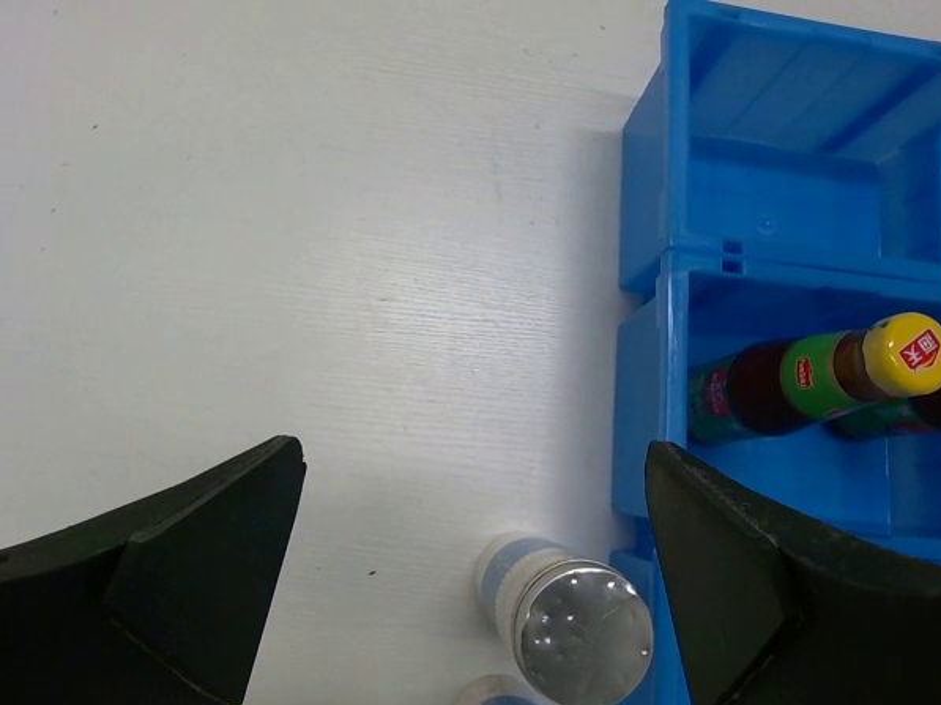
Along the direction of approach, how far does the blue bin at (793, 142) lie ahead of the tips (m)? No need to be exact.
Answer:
~0.35 meters
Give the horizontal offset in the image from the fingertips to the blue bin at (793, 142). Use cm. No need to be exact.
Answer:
right: 23 centimeters
